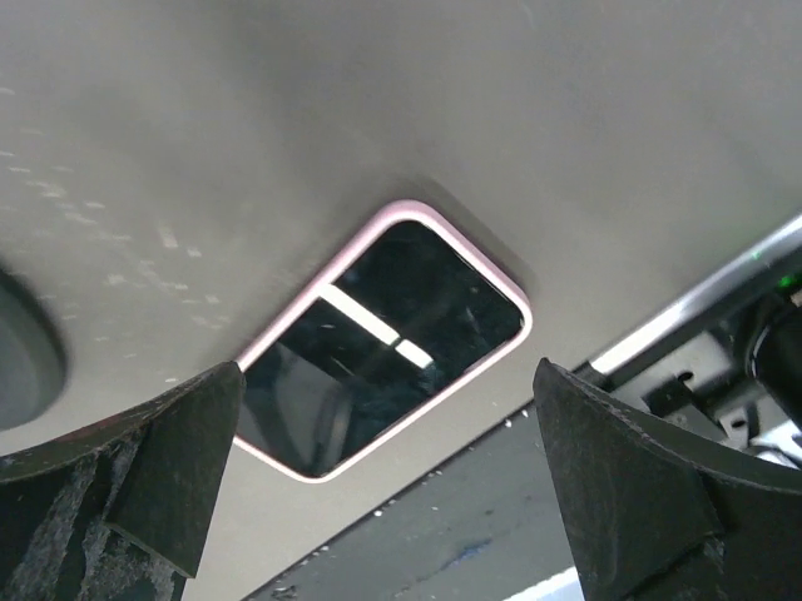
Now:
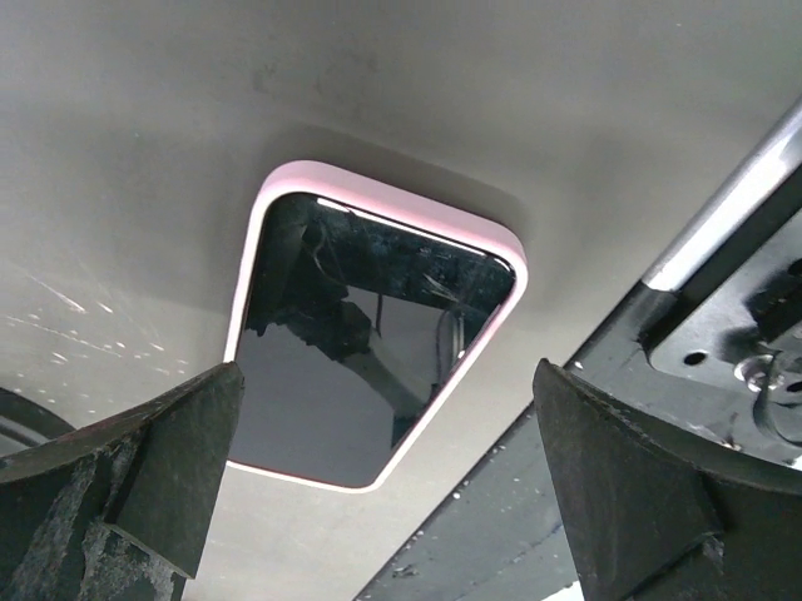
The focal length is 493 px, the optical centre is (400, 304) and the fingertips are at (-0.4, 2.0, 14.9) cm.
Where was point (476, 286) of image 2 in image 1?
[495, 325]
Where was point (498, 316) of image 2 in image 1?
[498, 352]
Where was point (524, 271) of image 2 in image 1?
[530, 323]
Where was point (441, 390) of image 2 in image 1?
[428, 402]
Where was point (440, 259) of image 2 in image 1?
[481, 298]
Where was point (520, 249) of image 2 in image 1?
[531, 308]
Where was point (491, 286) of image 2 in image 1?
[504, 328]
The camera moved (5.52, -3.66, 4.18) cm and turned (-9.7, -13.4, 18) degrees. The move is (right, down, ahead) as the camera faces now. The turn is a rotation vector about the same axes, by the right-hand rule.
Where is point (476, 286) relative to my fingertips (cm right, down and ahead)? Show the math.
Match in image 1: (495, 325)
Lens distortion: small
Without the rotation = (495, 325) rotated by (9.7, 13.4, -18) degrees = (611, 188)
Shift in x = 611 - 476 = 135 px
Pixels from centre = 611 - 400 = 211 px
Depth = (focal length * move right - pixels from centre * move ahead) / shift = (493 * 5.52 - 211 * 4.18) / 135 = (2721.36 - 881.98) / 135 = 1839.38 / 135 = 13.6 cm
Right of the camera = (x - centre x) * depth / focal length = (476 - 400) * 13.6 / 493 = 2.1 cm
Down from the camera = (y - centre y) * depth / focal length = (286 - 304) * 13.6 / 493 = -0.5 cm
From the fingertips = (right, down, depth) - fingertips = (2.1, -0.5, 13.6) - (-0.4, 2.0, 14.9) = (2.5, -2.5, -1.3) cm
Between the fingers? no
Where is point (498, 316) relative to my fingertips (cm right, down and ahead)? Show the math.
Match in image 1: (498, 352)
Lens distortion: small
Without the rotation = (498, 352) rotated by (9.7, 13.4, -18) degrees = (623, 215)
Shift in x = 623 - 498 = 125 px
Pixels from centre = 623 - 400 = 223 px
Depth = (focal length * move right - pixels from centre * move ahead) / shift = (493 * 5.52 - 223 * 4.18) / 125 = (2721.36 - 932.14) / 125 = 1789.22 / 125 = 14.3 cm
Right of the camera = (x - centre x) * depth / focal length = (498 - 400) * 14.3 / 493 = 2.8 cm
Down from the camera = (y - centre y) * depth / focal length = (316 - 304) * 14.3 / 493 = 0.3 cm
From the fingertips = (right, down, depth) - fingertips = (2.8, 0.3, 14.3) - (-0.4, 2.0, 14.9) = (3.2, -1.7, -0.6) cm
Between the fingers? maybe
